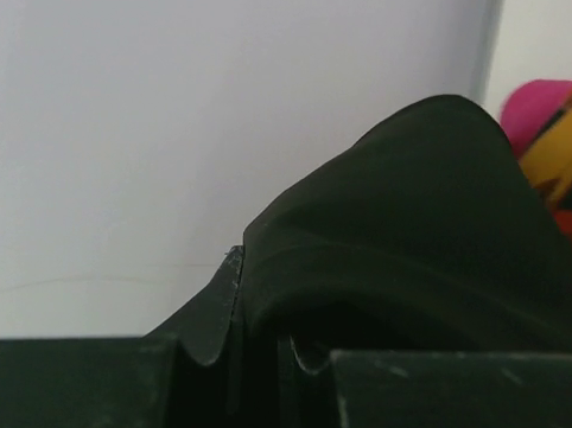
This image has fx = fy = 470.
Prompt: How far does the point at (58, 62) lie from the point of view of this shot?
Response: Roughly 14.5 inches from the viewpoint.

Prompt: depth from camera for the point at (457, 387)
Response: About 1.3 inches from the camera.

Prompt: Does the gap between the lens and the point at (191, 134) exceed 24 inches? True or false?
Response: false

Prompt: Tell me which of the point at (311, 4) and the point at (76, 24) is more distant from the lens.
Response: Farther: the point at (311, 4)

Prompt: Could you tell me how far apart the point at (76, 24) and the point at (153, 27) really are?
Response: It's about 2.5 inches.

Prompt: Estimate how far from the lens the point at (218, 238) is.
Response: Roughly 17.7 inches.

